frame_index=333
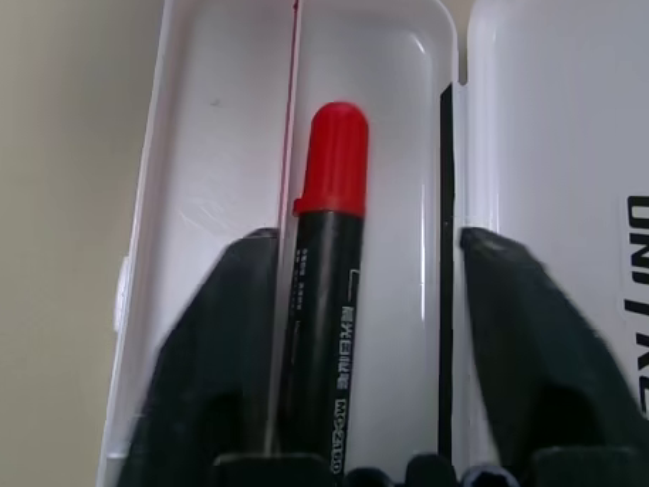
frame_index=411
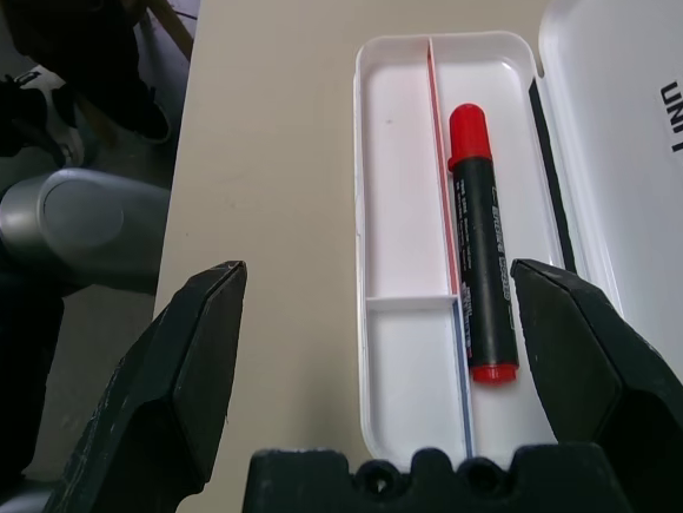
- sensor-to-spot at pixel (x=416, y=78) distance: 0.234 m.
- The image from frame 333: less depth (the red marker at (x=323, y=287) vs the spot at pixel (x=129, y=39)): The red marker at (x=323, y=287).
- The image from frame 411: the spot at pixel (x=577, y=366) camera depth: 0.089 m.
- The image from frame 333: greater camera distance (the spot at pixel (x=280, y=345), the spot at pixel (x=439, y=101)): The spot at pixel (x=439, y=101).
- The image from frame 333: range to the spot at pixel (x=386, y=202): 0.160 m.
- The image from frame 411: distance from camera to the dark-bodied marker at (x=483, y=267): 0.175 m.
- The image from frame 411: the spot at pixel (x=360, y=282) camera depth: 0.190 m.
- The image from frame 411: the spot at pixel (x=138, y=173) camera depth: 1.139 m.
